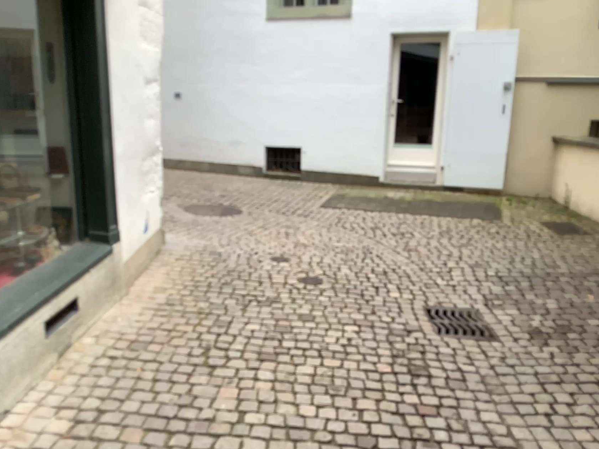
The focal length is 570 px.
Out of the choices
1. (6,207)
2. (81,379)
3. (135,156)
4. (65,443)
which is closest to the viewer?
(65,443)

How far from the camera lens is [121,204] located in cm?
408

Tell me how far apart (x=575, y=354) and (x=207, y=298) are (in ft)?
7.75

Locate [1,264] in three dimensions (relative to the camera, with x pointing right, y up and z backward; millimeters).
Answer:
(-1631, -215, -3049)

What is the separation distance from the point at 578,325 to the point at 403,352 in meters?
1.35

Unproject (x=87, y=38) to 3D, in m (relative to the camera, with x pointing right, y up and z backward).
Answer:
(-1.29, 1.13, -3.42)

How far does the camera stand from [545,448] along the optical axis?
2.48m

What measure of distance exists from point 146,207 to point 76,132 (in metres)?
1.31

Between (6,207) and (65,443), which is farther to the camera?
(6,207)

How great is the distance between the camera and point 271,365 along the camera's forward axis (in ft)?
10.1

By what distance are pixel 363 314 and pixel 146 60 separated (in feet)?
8.74

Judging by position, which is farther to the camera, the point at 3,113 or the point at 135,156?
the point at 135,156

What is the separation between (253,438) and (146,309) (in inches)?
62.0

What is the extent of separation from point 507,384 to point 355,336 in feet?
3.02

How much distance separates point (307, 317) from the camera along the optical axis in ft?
12.4

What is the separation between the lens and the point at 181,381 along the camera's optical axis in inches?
111

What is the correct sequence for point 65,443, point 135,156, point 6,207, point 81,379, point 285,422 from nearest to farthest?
point 65,443
point 285,422
point 81,379
point 6,207
point 135,156

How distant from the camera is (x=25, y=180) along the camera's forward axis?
3496mm

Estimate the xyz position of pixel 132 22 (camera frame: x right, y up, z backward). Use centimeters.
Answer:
(-123, 148, -414)

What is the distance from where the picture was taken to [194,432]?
7.91 feet

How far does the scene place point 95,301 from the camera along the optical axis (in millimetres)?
3449

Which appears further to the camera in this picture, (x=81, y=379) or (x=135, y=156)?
(x=135, y=156)

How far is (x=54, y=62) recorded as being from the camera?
3414 mm
